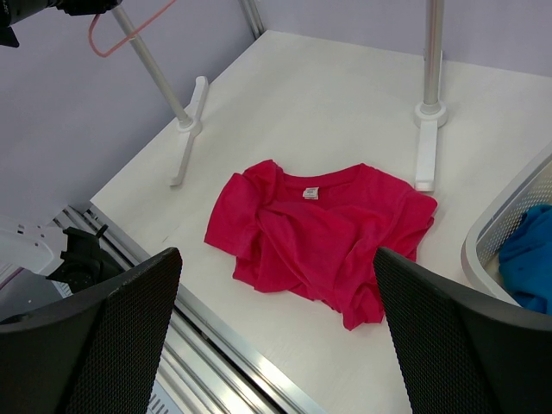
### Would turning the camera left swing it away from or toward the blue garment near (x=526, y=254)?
away from

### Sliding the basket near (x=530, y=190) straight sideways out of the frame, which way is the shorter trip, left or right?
right

